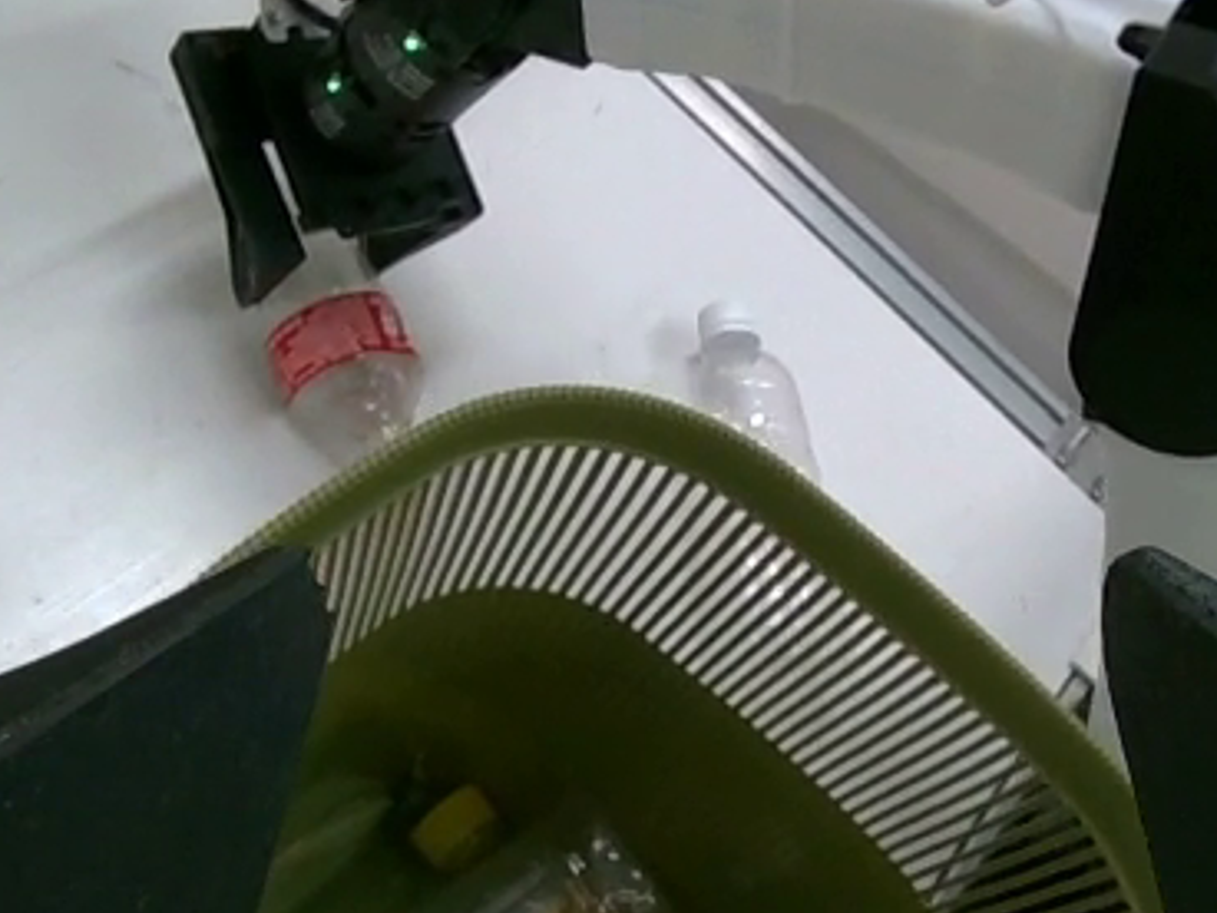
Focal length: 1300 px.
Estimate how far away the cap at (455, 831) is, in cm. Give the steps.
True span ≈ 3.2 cm
Opposite edges: (427, 860), (485, 802)
Span in the image = √((485 - 427)² + (860 - 802)²) = 82 px
Depth = focal length · true span / span in the image = 1300 · 3.2 / 82 = 50.7 cm
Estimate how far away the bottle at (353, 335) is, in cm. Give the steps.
True span ≈ 6.2 cm
Opposite edges: (277, 382), (396, 310)
Span in the image = √((396 - 277)² + (382 - 310)²) = 139 px
Depth = focal length · true span / span in the image = 1300 · 6.2 / 139 = 58.0 cm
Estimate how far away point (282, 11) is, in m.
0.528
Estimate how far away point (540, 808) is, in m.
0.508
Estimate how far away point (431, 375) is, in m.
0.647
